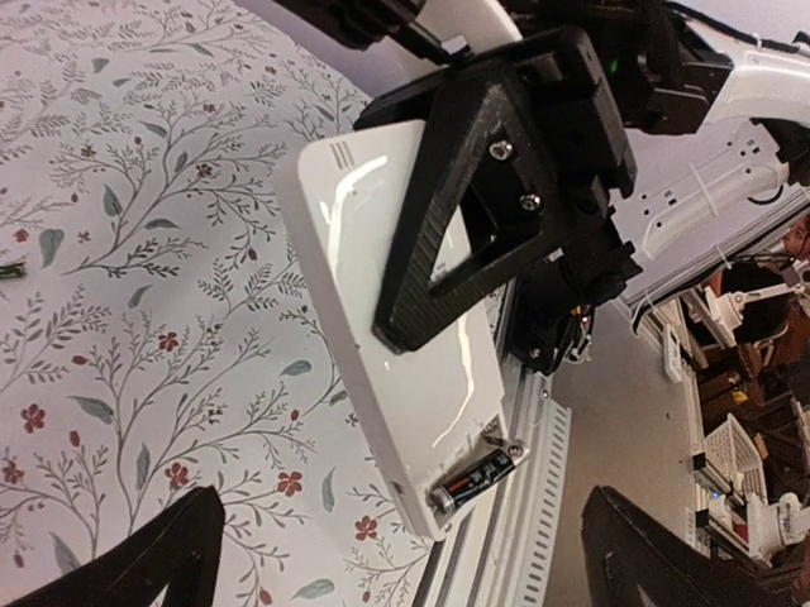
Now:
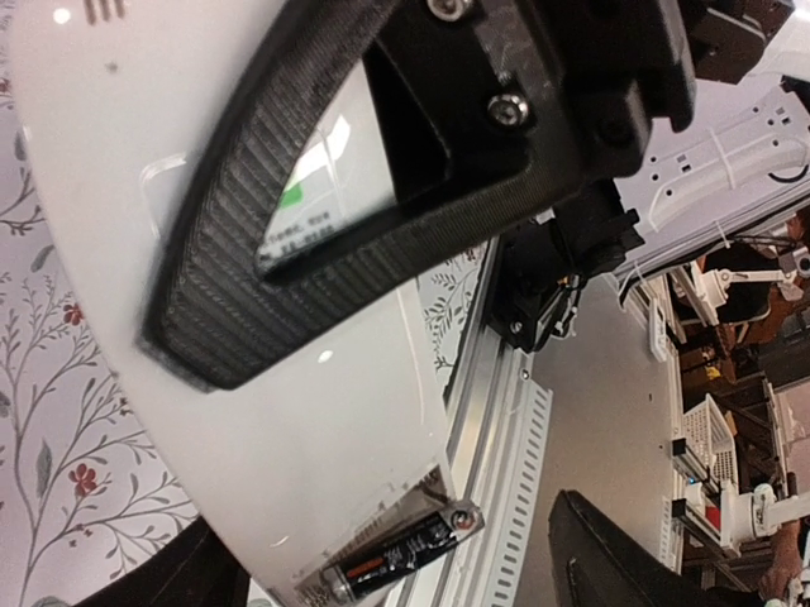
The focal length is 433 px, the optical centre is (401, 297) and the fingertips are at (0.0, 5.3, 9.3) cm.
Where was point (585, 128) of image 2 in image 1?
[570, 205]
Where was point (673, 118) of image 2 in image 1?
[622, 188]
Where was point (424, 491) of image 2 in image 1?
[486, 440]
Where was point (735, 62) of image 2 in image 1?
[685, 120]
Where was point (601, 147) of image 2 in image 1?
[580, 214]
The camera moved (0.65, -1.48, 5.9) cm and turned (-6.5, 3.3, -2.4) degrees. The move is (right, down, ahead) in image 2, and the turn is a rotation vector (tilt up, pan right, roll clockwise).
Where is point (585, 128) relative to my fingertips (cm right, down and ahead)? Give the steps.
In image 1: (570, 205)
Lens distortion: too large to triangulate
Depth ≈ 7.4 cm
Right of the camera ≈ 3.5 cm
Down from the camera ≈ -3.2 cm
From the fingertips = (right, down, depth) - fingertips = (3.5, -3.2, 7.4) - (0.0, 5.3, 9.3) = (3.5, -8.5, -1.9) cm
Between the fingers? no
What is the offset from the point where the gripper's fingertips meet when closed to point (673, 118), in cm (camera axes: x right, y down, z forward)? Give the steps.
In image 1: (622, 188)
Lens distortion: too large to triangulate
Depth ≈ 7.4 cm
Right of the camera ≈ 5.8 cm
Down from the camera ≈ -3.8 cm
From the fingertips = (right, down, depth) - fingertips = (5.8, -3.8, 7.4) - (0.0, 5.3, 9.3) = (5.8, -9.1, -1.9) cm
Between the fingers? no
